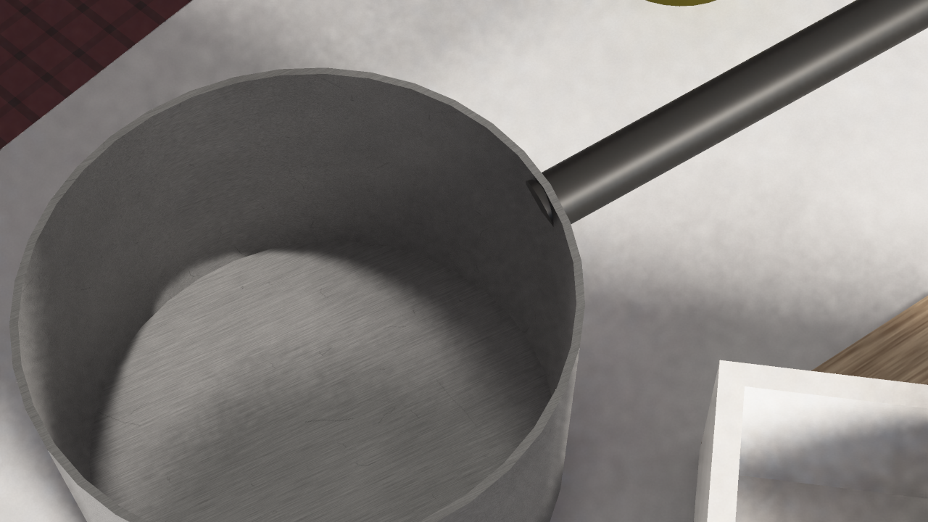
distance from camera to the surface at 818,44? Use centimeters.
=> 64.3 centimetres
What's the camera depth reading for the surface at 94,15? Use centimeters.
=> 169.7 centimetres
Guess how far the pot at 344,291 is from the lens. Use centimeters.
=> 74.3 centimetres
Which is closest to the camera between the surface at 835,179 and the surface at 165,117?
=> The surface at 165,117
I want to know how far the surface at 742,31 is from the camera. Use centimeters.
=> 82.1 centimetres
Is the surface at 145,361 more distant from the camera than 40 centimetres? Return a boolean.
=> True
Distance of the surface at 507,201 from the lens? Use centimeters.
=> 67.3 centimetres
